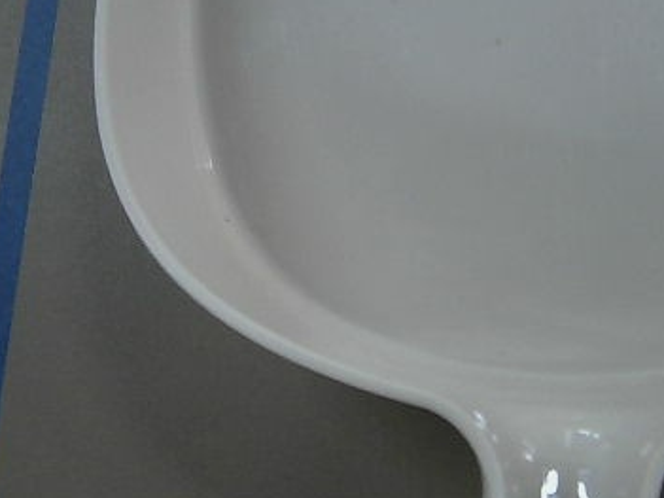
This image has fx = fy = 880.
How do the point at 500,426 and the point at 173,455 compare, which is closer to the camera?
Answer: The point at 500,426.
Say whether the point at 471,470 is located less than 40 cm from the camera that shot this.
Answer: Yes.
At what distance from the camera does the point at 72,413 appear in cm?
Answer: 23.9 cm.
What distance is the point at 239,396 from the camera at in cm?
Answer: 23.2 cm.
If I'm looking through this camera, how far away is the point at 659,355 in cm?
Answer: 21.4 cm.
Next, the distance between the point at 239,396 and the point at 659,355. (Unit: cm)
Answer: 10.8 cm.
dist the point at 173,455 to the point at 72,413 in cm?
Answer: 3.0 cm.
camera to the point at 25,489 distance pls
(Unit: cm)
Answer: 23.7 cm.
